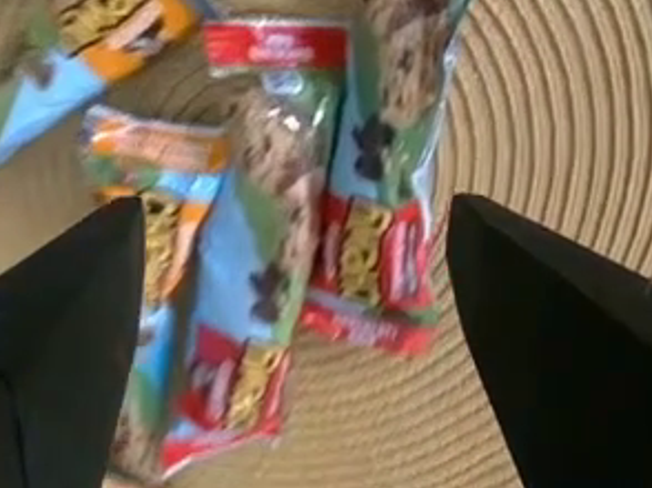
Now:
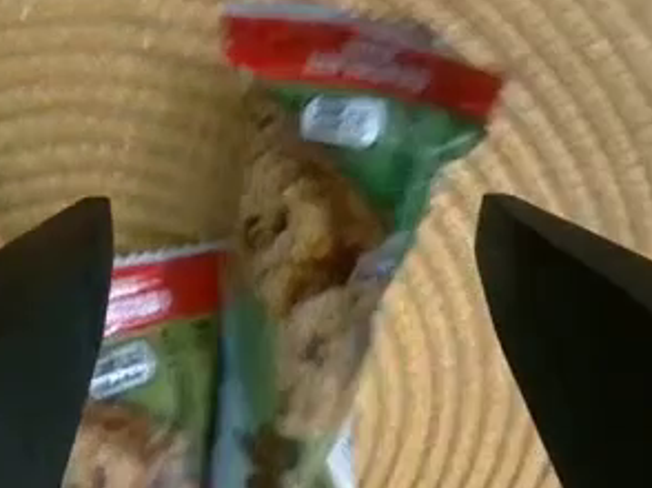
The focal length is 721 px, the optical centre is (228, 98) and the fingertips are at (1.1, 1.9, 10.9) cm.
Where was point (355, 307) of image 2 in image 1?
[437, 39]
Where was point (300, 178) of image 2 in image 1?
out of view
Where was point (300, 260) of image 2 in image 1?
[398, 1]
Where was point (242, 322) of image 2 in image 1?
[359, 58]
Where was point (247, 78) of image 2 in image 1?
out of view
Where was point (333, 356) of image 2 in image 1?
[417, 64]
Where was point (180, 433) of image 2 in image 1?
[317, 128]
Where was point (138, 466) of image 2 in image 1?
[292, 137]
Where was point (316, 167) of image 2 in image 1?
out of view
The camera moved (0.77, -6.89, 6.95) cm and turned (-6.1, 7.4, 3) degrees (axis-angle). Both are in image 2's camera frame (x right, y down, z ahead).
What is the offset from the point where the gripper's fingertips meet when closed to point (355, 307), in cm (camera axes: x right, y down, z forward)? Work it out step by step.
In image 1: (437, 39)
Lens distortion: small
Corrected for the turn = (437, 39) rotated by (6.1, -7.4, -3) degrees = (336, -45)
Shift in y = -45 − 307 = -352 px
Pixels from centre = -45 − 98 = -143 px
Depth = (focal length × move down − pixels from centre × move ahead) / shift = (721 × (-6.89) − (-143) × 6.95) / (-352) = (-4967.69 − (-993.85)) / (-352) = -3973.84 / (-352) = 11.3 cm
Right of the camera = (x − centre x) × depth / focal length = (355 − 228) × 11.3 / 721 = 2.0 cm
Down from the camera = (y − centre y) × depth / focal length = (307 − 98) × 11.3 / 721 = 3.3 cm
From the fingertips = (right, down, depth) − fingertips = (2.0, 3.3, 11.3) − (1.1, 1.9, 10.9) = (0.9, 1.4, 0.4) cm
Between the fingers? maybe
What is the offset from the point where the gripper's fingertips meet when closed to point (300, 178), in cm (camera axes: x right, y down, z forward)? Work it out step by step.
In image 1: out of view, so can't triangulate
Estimated depth ≈ 11.0 cm
Right of the camera = (x − centre x) × depth / focal length = (300 − 228) × 11.0 / 721 = 1.1 cm
Down from the camera = (y − centre y) × depth / focal length = (178 − 98) × 11.0 / 721 = 1.2 cm
From the fingertips = (right, down, depth) − fingertips = (1.1, 1.2, 11.0) − (1.1, 1.9, 10.9) = (0.0, -0.7, 0.1) cm
Between the fingers? yes
